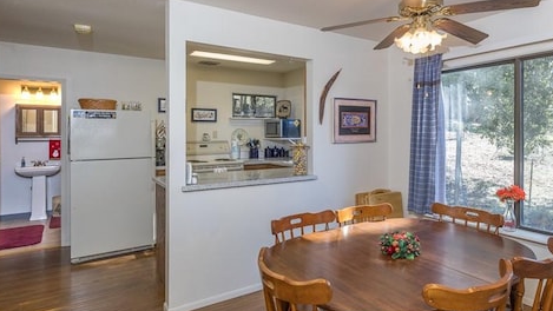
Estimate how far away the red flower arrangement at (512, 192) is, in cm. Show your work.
Opposite edges: (494, 194), (526, 194)
Actual size ~ 23.8 cm
Size in the image = 526 - 494 = 32 px
Focal length ~ 360 px
Distance = focal length * actual size / size in the image = 360 * 23.8 / 32 = 267.8 cm
